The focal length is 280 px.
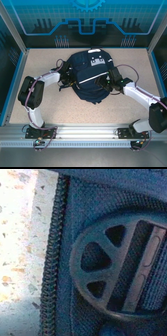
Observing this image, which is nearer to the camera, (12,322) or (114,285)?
(114,285)

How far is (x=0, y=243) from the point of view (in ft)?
0.310

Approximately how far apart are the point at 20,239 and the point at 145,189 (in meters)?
0.045

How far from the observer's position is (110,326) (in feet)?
0.266

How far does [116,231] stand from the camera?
0.247ft

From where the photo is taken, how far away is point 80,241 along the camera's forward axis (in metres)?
0.074

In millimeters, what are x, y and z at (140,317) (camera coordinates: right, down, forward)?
(17, 19, 80)

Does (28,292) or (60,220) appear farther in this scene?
(28,292)

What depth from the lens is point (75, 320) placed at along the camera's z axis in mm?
80

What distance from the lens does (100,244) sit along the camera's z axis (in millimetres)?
74

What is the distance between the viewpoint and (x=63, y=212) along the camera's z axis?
77 millimetres

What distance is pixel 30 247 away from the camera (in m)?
0.098

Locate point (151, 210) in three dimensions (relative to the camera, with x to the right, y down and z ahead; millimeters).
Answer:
(19, -12, 76)

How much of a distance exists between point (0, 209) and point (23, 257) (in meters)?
0.017

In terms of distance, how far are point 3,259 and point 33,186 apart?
0.084 ft

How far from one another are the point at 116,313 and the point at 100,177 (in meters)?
0.037

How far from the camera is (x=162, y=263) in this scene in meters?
0.079

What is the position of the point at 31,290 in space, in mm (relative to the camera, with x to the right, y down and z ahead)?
(-18, 14, 102)
